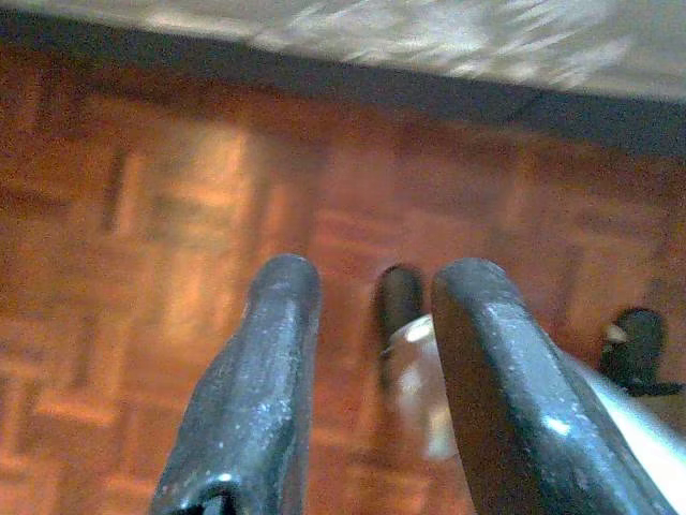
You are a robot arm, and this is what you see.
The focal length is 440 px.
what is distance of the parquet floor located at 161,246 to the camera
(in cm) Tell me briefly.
Somewhere near 67.9cm.

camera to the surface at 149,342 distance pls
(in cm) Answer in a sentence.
I'd say 67.9cm.

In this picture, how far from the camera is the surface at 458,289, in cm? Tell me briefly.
8.9cm or so.

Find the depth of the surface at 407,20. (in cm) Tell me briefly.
Maybe 35.7cm.

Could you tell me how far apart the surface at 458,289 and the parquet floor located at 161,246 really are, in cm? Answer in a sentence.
That's roughly 67.1cm.

